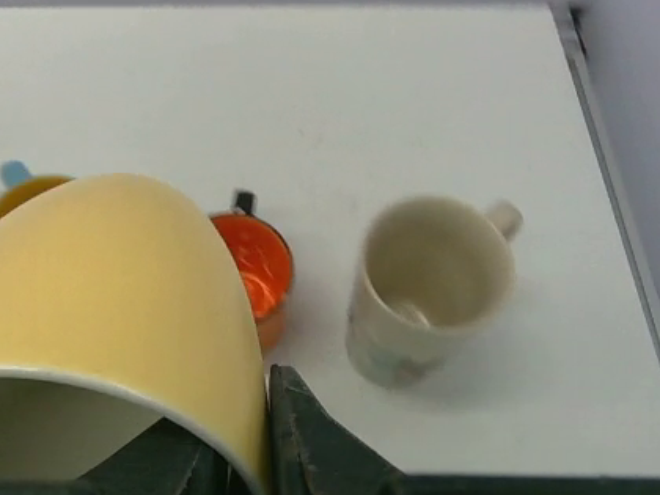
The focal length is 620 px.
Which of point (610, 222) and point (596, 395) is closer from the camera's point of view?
point (596, 395)

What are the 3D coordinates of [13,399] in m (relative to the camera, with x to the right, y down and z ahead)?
(-0.078, 0.037, 0.143)

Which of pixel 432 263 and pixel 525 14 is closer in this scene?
pixel 432 263

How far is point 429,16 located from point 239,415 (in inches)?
25.41

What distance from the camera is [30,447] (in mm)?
142

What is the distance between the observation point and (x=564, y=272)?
541mm

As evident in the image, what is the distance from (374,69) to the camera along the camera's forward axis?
0.630 meters

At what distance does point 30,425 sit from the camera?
0.473 feet

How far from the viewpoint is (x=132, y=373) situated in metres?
0.087

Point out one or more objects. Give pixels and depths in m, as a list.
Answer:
- upright orange mug (256, 271): 0.456 m
- yellow mug (60, 313): 0.091 m

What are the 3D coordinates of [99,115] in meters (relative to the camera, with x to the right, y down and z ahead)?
(-0.215, -0.124, 0.568)

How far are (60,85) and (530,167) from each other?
447mm

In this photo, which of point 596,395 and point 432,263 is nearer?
point 432,263

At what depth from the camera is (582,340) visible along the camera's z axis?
0.511 metres

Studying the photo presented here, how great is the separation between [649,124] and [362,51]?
0.905 feet

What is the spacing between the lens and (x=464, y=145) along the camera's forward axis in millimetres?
595

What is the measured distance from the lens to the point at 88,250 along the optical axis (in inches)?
4.28

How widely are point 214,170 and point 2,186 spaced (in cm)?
18.7
